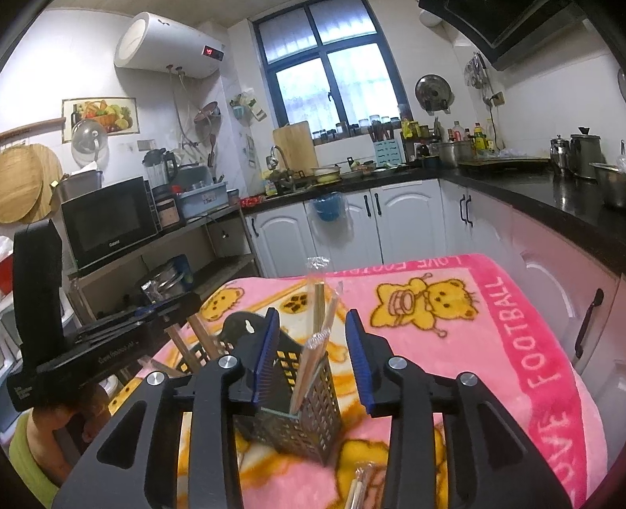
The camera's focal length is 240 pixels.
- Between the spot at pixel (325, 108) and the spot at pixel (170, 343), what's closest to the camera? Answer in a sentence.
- Of the two, the spot at pixel (325, 108) and the spot at pixel (170, 343), the one nearest the camera is the spot at pixel (170, 343).
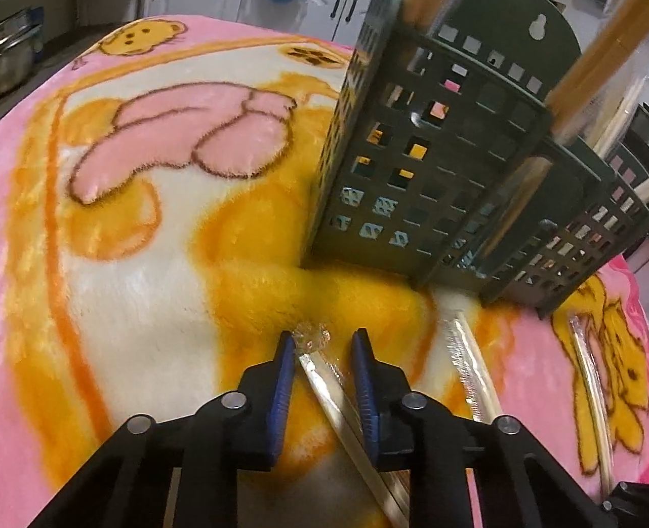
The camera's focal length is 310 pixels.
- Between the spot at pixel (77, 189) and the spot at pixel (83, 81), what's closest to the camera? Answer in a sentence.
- Of the two, the spot at pixel (77, 189) and the spot at pixel (83, 81), the one nearest the camera is the spot at pixel (77, 189).
